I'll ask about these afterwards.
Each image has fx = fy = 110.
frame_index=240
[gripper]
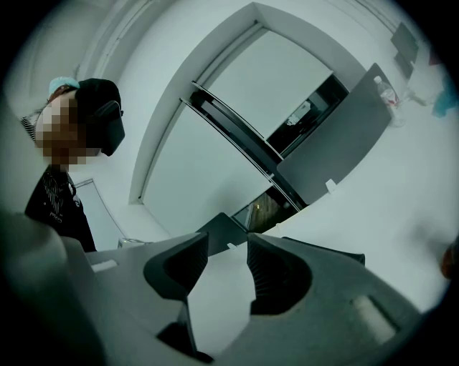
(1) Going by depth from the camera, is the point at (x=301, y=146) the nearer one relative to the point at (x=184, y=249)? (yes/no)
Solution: No
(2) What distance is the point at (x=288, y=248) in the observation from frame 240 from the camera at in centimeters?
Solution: 5
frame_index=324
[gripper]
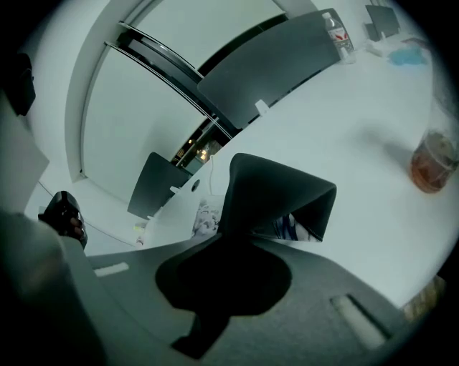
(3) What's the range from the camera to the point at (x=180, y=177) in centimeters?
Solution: 57
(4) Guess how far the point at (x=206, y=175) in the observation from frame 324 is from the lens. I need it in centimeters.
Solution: 45
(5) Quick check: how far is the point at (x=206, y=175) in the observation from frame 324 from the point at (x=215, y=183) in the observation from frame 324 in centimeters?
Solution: 9
